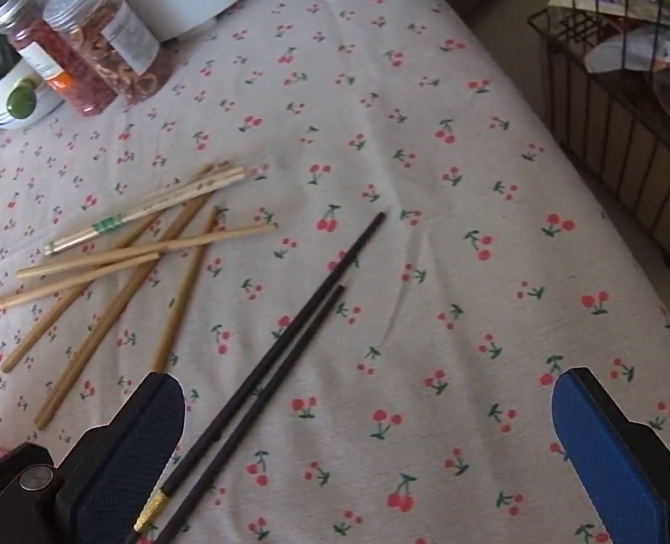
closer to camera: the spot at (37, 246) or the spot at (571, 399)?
the spot at (571, 399)

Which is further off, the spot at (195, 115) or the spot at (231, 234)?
the spot at (195, 115)

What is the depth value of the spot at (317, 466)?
about 22.7 centimeters

